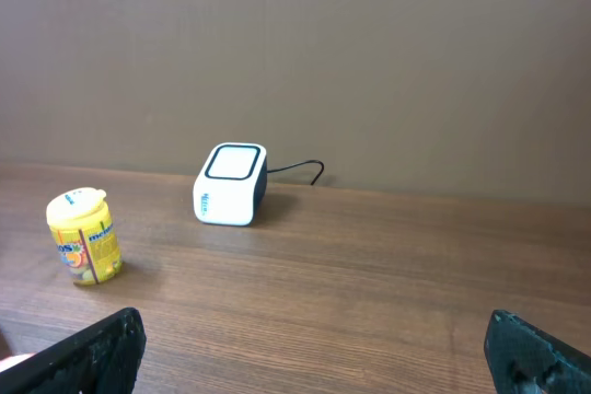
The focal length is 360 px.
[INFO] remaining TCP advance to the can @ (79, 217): 247mm
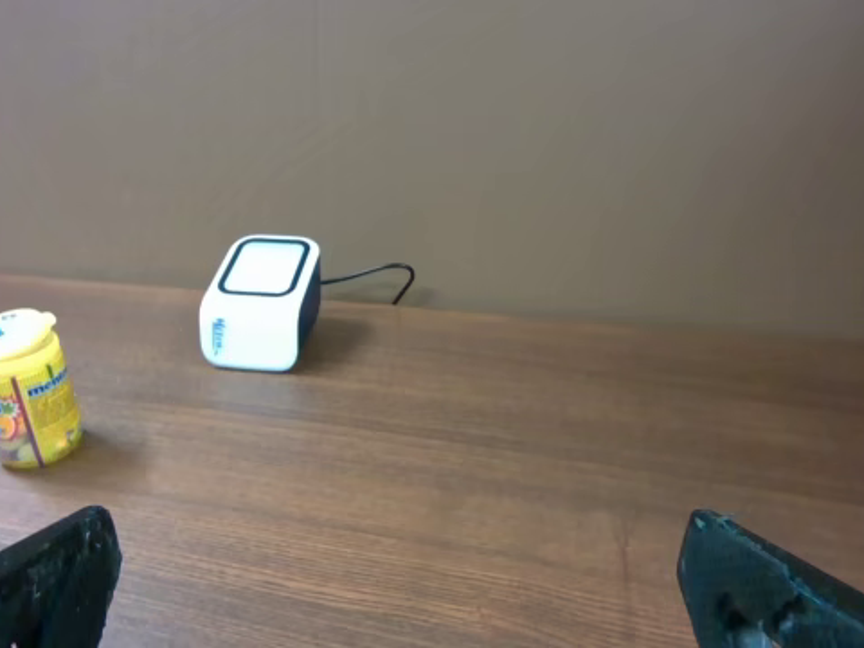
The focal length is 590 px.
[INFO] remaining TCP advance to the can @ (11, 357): 247mm
